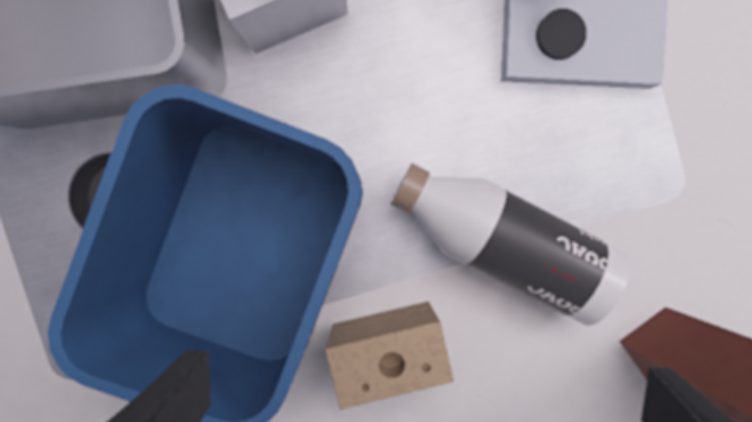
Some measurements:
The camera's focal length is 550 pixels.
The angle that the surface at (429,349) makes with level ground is 0 degrees.
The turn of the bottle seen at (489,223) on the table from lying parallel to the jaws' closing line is 25 degrees.
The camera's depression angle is 88 degrees.
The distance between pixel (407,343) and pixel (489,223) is 8cm.
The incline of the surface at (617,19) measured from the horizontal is 0 degrees.
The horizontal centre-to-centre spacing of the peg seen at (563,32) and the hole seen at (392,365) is 23cm.
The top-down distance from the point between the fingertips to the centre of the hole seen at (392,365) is 5cm.
